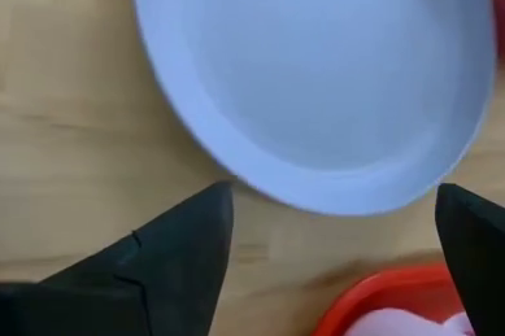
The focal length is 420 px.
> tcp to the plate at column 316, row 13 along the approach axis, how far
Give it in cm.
19.7
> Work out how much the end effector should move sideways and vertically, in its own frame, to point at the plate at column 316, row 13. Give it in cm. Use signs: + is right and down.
(-0.2, -3.4)
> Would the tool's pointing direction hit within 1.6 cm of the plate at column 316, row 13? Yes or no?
No
